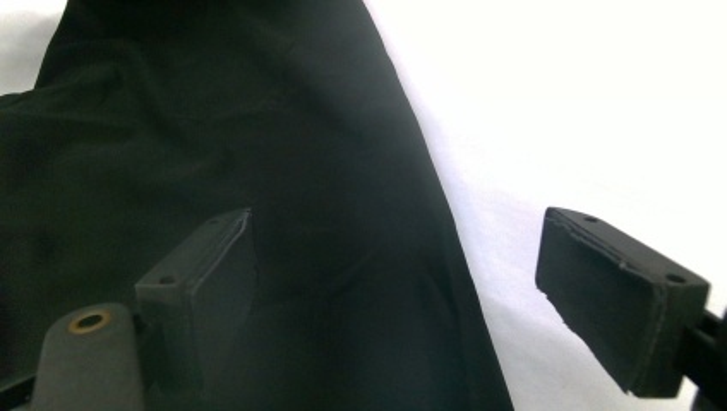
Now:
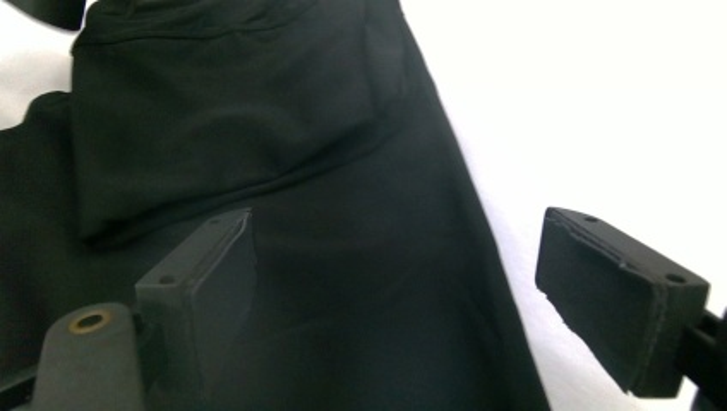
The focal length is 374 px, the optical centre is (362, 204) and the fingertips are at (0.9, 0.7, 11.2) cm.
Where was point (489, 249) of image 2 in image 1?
[450, 231]
